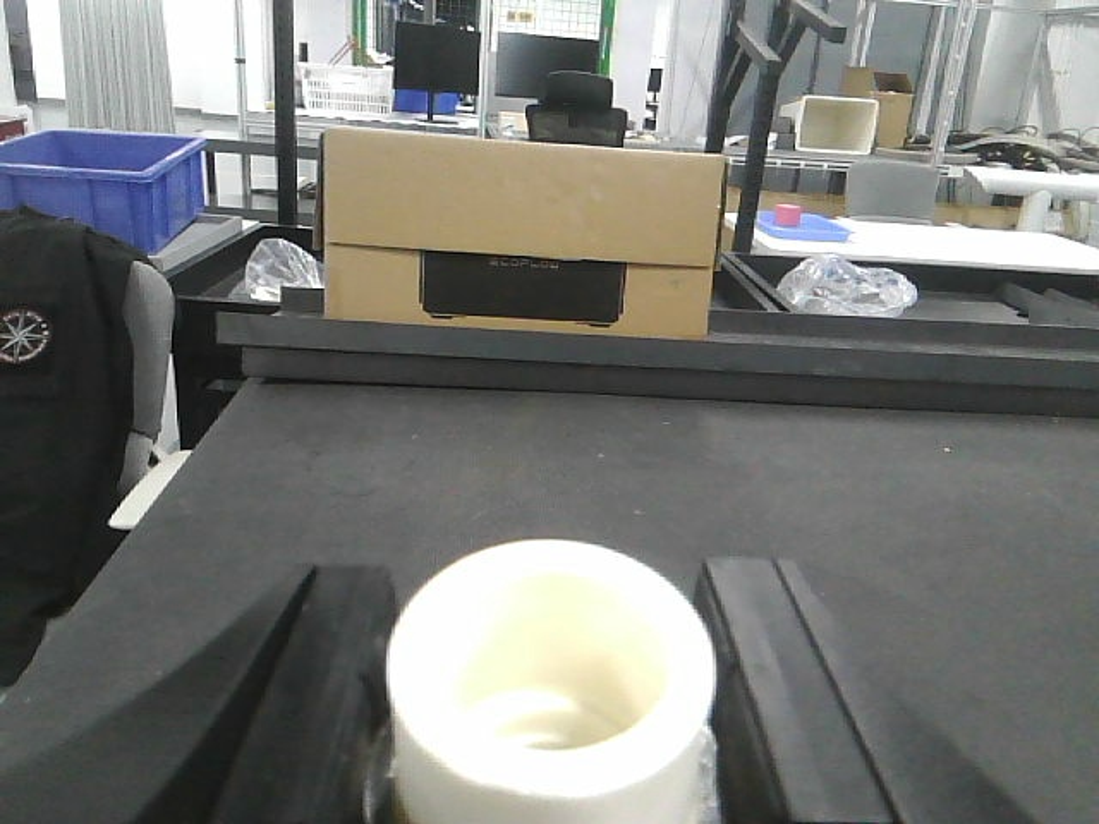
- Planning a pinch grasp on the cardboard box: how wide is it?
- 21.1 cm
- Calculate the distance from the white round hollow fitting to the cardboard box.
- 87.5 cm
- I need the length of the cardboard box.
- 45.4 cm
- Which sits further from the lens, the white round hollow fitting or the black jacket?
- The black jacket
